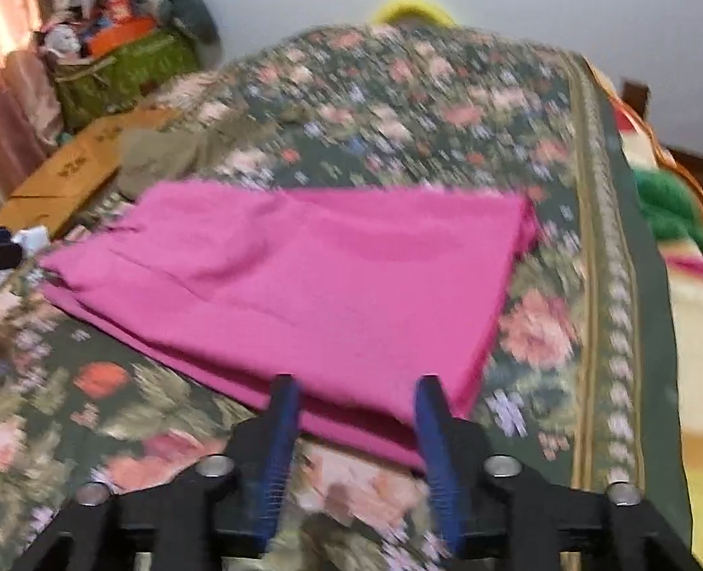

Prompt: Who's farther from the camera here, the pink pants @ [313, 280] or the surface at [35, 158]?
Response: The surface at [35, 158].

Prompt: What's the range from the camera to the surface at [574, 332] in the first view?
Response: 22.3 cm.

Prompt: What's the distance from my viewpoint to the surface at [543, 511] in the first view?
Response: 6.2 cm.

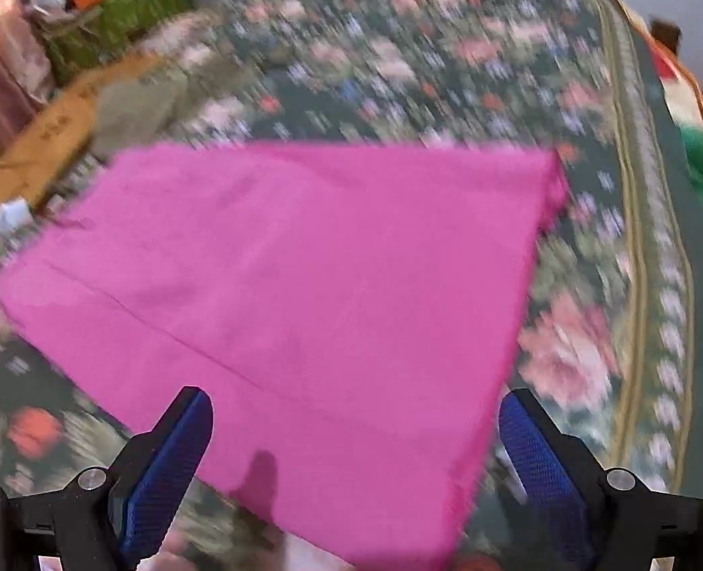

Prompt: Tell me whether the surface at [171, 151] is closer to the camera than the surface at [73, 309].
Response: No.

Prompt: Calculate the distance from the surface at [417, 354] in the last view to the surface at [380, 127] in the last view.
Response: 21.3 cm.

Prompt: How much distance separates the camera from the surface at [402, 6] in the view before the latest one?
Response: 126.5 cm.

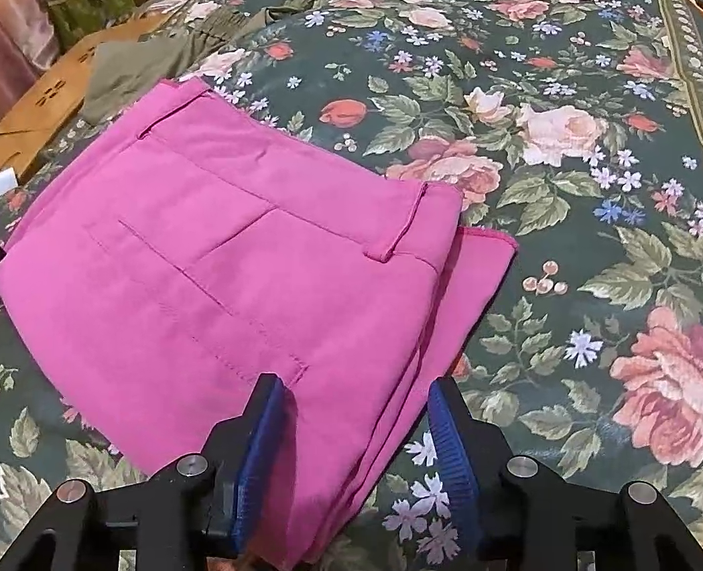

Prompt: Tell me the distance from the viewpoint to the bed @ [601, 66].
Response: 26.2 cm.

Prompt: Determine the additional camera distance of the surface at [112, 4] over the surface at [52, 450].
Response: 98.9 cm.

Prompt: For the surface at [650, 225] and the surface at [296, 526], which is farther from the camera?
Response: The surface at [650, 225].

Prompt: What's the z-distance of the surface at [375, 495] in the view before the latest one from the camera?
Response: 14.4 cm.

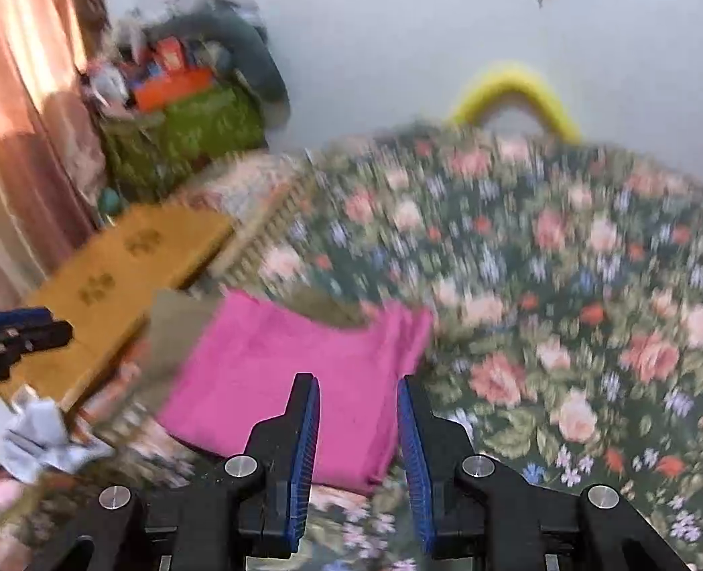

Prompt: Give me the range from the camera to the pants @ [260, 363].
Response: 39.3 cm.

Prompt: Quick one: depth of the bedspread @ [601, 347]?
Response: 34.5 cm.

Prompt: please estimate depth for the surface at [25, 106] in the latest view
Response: 112.9 cm.

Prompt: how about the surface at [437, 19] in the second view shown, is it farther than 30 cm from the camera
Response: Yes.

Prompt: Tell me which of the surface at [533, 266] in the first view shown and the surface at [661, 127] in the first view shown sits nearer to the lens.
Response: The surface at [533, 266] in the first view shown.

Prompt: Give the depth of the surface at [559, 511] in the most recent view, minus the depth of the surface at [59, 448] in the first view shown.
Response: -8.3 cm.

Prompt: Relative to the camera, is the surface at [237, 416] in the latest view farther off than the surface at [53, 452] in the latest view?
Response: No.

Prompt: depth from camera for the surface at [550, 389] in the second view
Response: 16.8 cm.

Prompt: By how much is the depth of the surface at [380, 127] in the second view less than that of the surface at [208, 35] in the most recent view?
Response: 91.7 cm.

